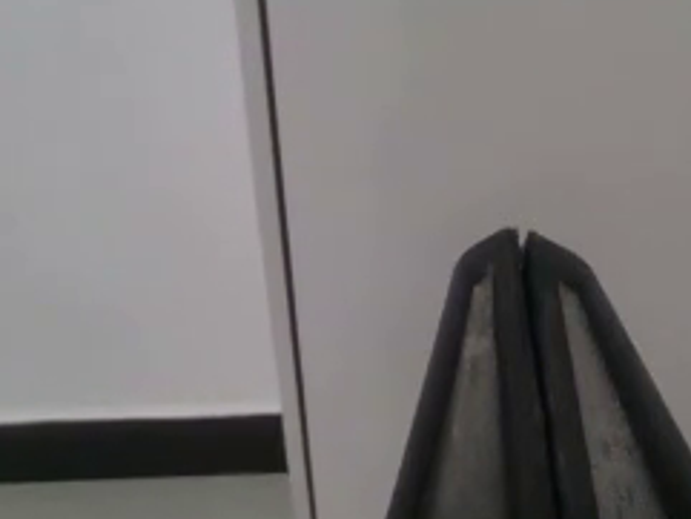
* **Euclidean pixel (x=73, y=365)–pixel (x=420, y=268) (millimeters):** 439
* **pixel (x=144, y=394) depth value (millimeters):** 757
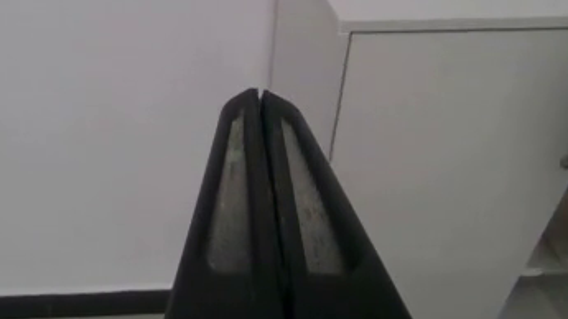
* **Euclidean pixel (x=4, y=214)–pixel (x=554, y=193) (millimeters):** 691
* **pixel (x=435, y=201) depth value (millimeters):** 482
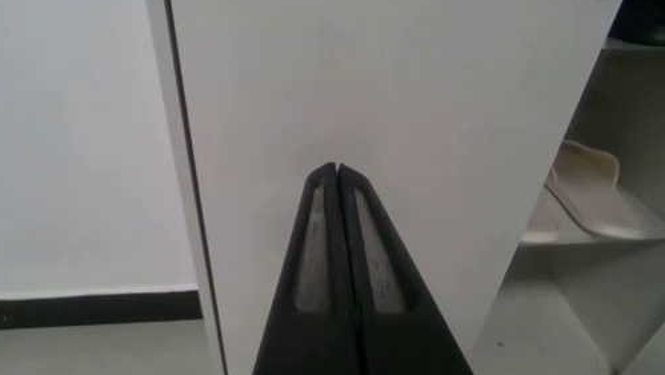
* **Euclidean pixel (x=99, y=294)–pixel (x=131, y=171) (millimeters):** 224
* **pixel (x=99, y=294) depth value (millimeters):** 608
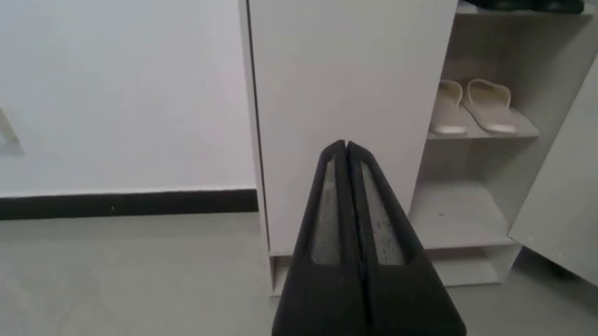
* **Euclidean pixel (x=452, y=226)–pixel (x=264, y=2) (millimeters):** 518
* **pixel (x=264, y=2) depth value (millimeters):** 360
